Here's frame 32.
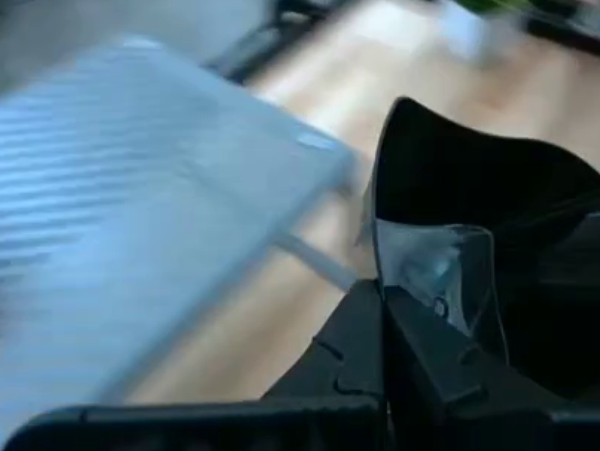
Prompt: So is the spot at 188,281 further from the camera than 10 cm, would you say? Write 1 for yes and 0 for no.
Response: 1

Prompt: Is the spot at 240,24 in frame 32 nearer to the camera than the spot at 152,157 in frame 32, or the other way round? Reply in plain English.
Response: Closer: the spot at 152,157 in frame 32

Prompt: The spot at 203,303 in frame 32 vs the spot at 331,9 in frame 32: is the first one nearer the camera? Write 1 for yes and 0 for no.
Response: 1

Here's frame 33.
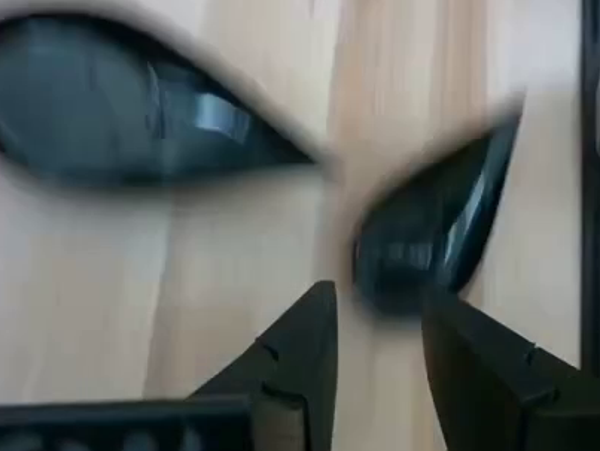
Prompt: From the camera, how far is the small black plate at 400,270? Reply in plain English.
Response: Roughly 16.7 cm.

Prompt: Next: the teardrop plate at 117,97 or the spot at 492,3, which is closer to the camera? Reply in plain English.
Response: Looks like the teardrop plate at 117,97.

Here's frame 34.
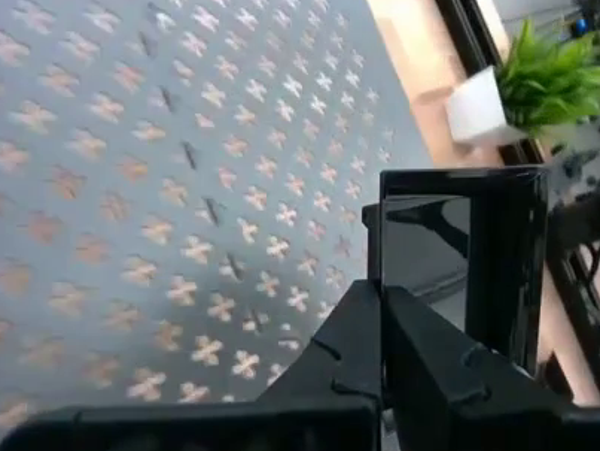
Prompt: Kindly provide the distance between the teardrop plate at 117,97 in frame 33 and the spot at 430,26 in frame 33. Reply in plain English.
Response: roughly 12.5 cm

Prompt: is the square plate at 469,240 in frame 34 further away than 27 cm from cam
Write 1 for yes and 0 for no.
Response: 0

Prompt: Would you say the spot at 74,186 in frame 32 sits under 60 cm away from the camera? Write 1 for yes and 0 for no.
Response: 1

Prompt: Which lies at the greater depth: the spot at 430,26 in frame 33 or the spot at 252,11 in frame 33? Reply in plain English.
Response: The spot at 430,26 in frame 33 is further.

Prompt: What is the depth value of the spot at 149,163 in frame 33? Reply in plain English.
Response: Depth: 14.7 cm.

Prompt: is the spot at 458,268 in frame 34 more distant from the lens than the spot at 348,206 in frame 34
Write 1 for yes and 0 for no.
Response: 0

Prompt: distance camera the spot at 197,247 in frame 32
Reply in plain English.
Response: Roughly 24.0 cm.

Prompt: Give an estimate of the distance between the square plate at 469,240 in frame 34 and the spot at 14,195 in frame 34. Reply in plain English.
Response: approx 10.3 cm

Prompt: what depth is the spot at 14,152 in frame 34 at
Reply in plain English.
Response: 10.4 cm.

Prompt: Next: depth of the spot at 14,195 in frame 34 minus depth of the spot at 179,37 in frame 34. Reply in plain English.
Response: -3.4 cm, approximately.

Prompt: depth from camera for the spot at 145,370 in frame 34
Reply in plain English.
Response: That's 10.9 cm.

